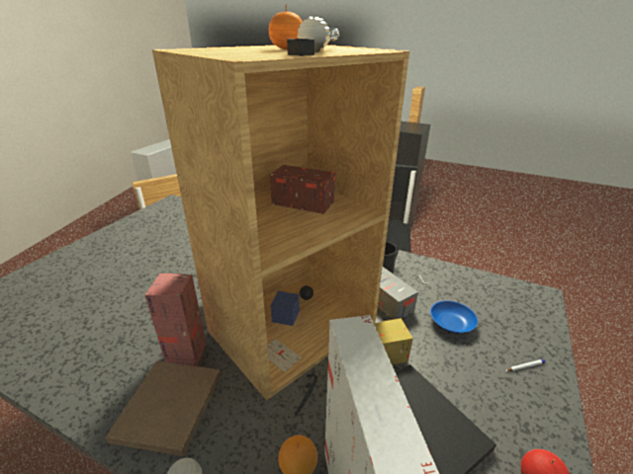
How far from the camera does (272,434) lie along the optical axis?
2.233ft

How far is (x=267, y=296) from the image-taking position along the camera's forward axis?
1.005 m

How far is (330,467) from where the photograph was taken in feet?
1.936

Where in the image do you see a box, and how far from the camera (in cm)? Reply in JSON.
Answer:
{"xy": [165, 409], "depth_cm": 70.2}

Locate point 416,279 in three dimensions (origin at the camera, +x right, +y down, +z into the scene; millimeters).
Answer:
(306, 131, 1099)

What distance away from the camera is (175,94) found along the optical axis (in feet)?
1.883

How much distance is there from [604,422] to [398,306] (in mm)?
1552

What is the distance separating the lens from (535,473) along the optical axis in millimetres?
577

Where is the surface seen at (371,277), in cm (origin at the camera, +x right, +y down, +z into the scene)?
(13.3, 9.9, 87.3)

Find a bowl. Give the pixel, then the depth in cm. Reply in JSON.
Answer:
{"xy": [453, 316], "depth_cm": 95.7}

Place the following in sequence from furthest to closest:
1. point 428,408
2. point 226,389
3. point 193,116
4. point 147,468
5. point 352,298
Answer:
point 352,298 > point 226,389 > point 428,408 > point 147,468 > point 193,116

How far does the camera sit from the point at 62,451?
155.3cm

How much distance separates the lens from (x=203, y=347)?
85.1cm

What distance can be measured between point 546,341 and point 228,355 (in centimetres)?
77.4

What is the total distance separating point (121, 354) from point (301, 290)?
0.455m

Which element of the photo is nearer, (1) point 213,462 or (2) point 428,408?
(1) point 213,462

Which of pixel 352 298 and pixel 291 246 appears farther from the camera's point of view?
pixel 352 298

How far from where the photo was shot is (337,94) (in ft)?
2.481

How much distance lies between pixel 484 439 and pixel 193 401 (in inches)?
21.87

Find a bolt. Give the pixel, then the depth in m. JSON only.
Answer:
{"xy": [317, 33], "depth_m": 0.544}
